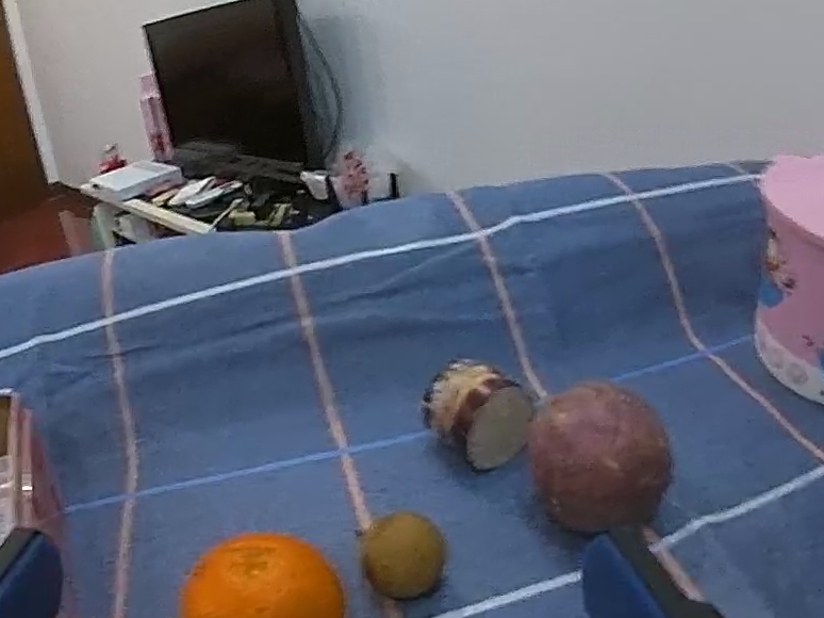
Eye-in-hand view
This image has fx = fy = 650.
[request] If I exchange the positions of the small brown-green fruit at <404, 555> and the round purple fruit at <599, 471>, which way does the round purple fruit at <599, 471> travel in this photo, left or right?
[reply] left
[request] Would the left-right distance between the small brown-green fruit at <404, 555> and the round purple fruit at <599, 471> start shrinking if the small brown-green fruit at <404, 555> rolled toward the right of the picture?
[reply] yes
